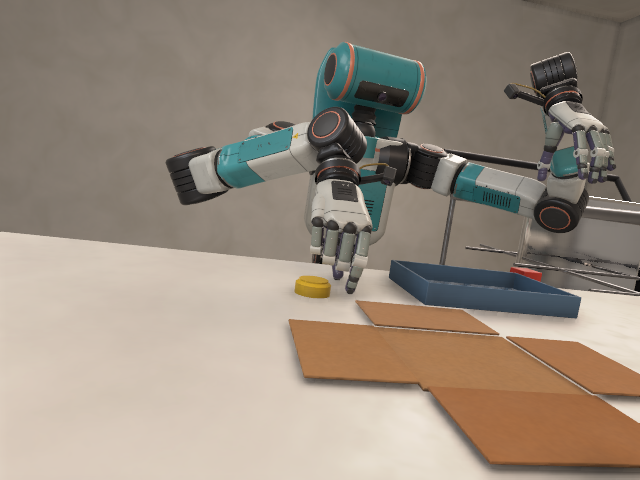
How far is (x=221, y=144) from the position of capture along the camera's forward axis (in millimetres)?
4219

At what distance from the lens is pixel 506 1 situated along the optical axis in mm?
4444

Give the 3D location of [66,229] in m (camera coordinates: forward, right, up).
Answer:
(4.114, -2.319, 0.096)

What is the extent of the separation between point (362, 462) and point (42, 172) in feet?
15.06

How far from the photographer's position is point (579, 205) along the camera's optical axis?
1004 millimetres

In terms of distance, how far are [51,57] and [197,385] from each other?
4564 millimetres

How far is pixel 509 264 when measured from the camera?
4.88m

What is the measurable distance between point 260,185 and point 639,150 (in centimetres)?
362.6

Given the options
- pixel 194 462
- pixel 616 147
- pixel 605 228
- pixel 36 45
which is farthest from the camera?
pixel 616 147

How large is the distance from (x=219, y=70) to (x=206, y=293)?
159.44 inches

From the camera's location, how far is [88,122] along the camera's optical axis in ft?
13.16

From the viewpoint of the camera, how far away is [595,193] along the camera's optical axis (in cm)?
475.4

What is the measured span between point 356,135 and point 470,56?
14.455 feet

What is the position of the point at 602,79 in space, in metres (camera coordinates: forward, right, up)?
(4.728, 2.970, 1.688)

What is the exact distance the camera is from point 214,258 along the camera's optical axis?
68.4 centimetres

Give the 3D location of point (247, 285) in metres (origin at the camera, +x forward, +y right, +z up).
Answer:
(0.549, -0.088, -0.056)

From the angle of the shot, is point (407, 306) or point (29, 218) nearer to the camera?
point (407, 306)

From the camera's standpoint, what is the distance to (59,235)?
4112 millimetres

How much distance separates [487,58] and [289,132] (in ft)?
14.74

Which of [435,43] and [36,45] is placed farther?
[435,43]

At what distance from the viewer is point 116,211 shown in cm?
416.0

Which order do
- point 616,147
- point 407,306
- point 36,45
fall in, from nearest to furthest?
point 407,306 → point 36,45 → point 616,147

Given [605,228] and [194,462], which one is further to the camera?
[605,228]
